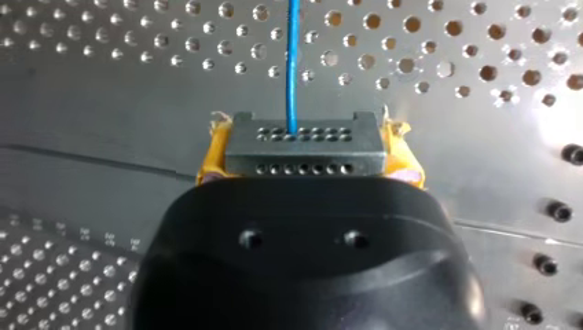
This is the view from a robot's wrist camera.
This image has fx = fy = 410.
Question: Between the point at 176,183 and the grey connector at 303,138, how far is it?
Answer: About 15.9 cm

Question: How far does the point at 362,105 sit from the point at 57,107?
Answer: About 19.8 cm

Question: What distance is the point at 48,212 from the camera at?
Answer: About 29.4 cm

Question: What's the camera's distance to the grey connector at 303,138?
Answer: About 12.6 cm

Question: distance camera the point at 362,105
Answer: About 22.5 cm

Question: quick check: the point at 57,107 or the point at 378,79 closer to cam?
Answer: The point at 378,79

